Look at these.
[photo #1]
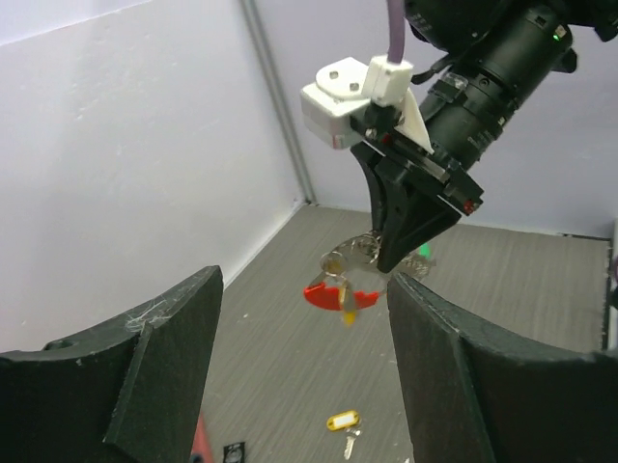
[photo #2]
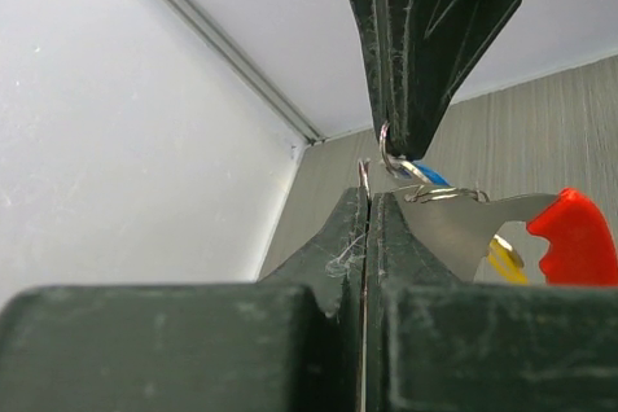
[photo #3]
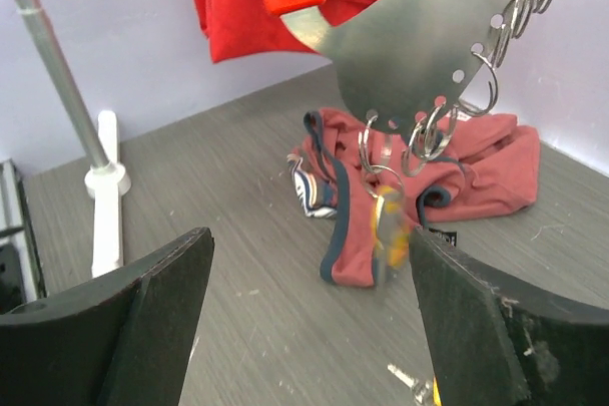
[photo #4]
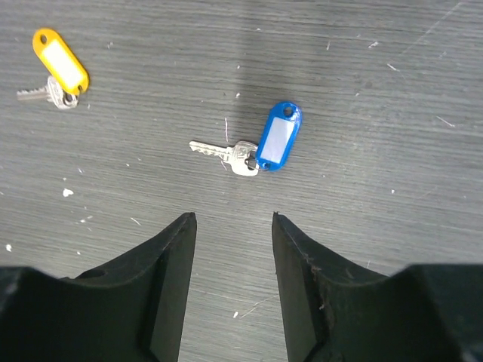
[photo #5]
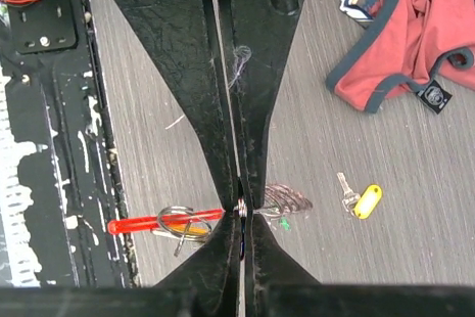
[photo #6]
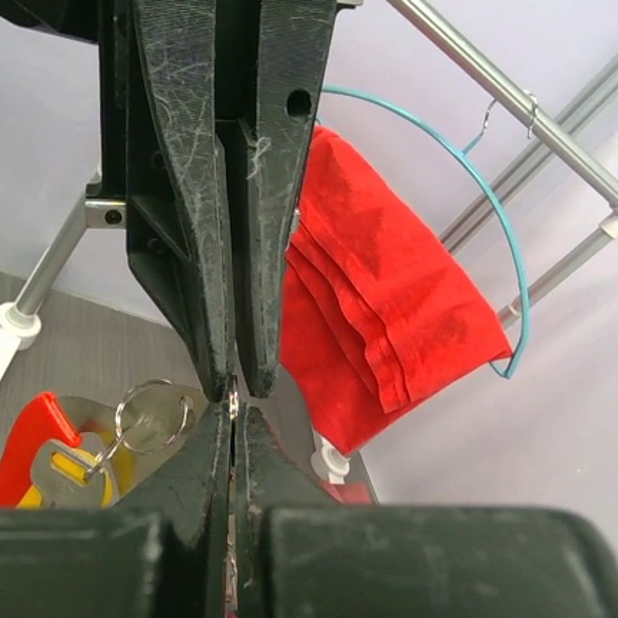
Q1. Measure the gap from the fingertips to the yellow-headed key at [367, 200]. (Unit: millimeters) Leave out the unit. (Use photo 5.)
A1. 394

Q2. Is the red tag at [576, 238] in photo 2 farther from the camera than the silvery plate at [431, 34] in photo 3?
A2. yes

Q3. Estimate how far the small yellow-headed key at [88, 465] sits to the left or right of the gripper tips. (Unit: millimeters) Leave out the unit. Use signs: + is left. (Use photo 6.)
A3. 39

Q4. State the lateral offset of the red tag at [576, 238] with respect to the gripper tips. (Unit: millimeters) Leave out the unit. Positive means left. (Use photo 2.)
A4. -70

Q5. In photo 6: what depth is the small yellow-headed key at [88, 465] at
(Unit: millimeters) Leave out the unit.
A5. 151

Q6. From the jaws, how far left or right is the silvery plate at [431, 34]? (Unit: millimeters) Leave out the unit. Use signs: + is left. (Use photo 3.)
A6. -41

